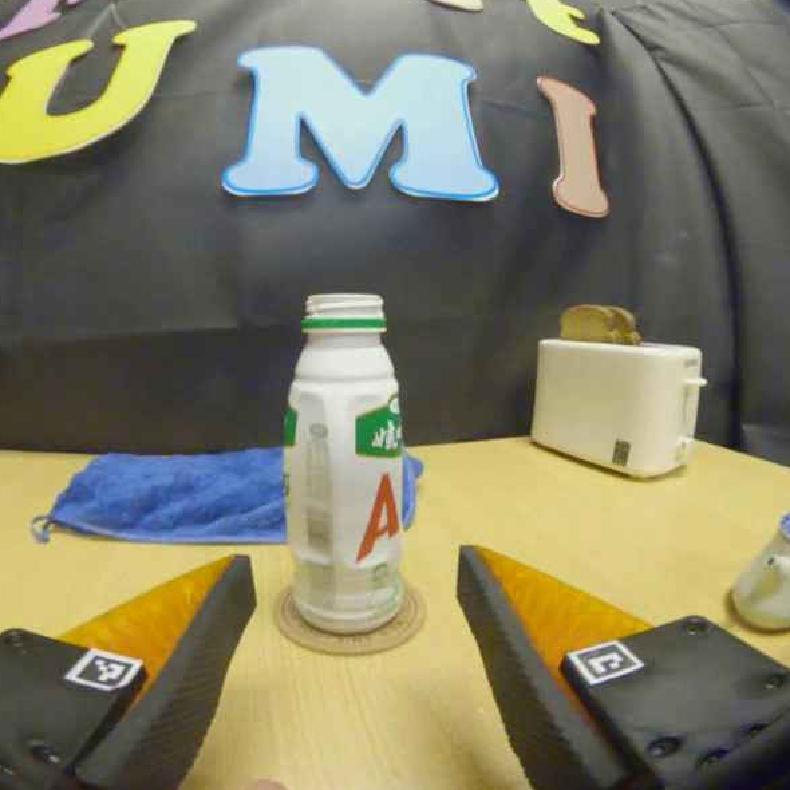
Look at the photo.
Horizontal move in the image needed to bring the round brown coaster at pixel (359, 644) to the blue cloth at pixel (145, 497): left.
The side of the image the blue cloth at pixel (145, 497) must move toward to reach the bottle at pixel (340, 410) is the right.
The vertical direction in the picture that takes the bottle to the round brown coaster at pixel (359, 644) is down.
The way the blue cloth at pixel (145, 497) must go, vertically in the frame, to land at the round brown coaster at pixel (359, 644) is down.
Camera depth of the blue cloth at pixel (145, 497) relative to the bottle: farther.
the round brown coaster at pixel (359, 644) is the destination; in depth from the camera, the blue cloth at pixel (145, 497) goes closer
